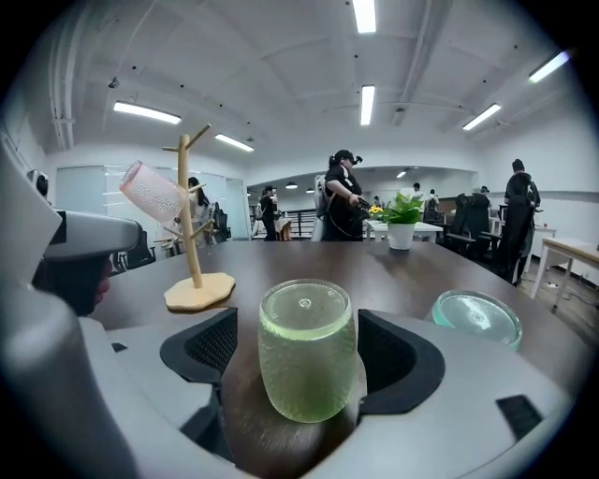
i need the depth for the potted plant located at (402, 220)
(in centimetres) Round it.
42
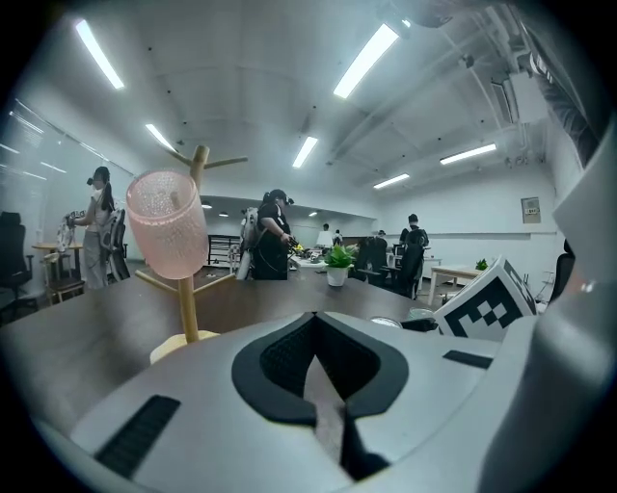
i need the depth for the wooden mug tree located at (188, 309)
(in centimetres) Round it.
17
